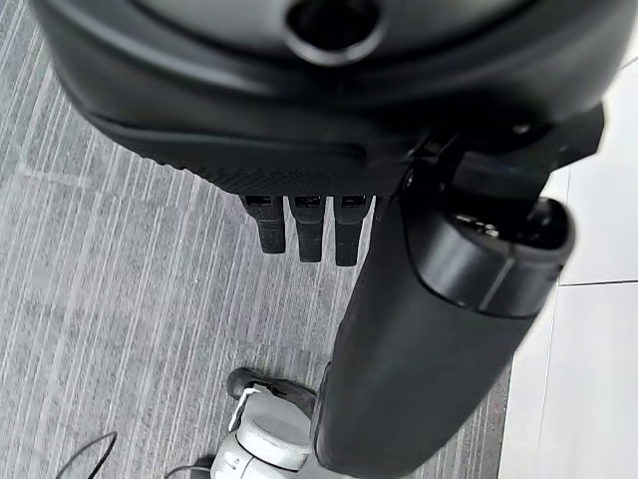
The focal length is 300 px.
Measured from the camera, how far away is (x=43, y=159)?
571 mm

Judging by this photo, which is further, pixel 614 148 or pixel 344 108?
pixel 614 148

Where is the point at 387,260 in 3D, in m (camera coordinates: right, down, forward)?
(0.013, 0.002, 0.071)

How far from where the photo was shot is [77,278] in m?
0.565

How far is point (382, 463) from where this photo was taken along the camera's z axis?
3.92 inches

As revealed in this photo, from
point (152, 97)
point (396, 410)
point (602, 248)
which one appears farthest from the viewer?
point (602, 248)

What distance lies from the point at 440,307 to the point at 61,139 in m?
0.781

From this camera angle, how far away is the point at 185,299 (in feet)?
1.917

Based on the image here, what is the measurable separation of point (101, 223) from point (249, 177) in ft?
2.132

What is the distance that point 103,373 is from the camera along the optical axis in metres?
0.555

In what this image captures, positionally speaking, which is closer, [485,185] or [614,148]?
[485,185]

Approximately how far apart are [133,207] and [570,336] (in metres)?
0.864

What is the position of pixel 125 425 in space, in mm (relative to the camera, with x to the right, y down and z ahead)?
(-380, 318, 551)

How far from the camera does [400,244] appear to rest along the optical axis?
0.067 meters

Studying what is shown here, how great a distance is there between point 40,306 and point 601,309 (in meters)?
0.999

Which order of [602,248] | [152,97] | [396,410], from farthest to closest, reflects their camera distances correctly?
1. [602,248]
2. [396,410]
3. [152,97]

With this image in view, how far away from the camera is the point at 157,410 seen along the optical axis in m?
0.560

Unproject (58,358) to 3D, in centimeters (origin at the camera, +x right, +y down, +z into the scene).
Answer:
(-50.1, 19.6, 54.8)

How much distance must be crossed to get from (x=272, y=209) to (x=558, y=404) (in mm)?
688

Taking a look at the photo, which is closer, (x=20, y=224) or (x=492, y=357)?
(x=492, y=357)

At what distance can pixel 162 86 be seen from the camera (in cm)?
5.1

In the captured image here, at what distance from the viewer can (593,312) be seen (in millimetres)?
534

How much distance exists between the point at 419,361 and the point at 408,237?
31 millimetres
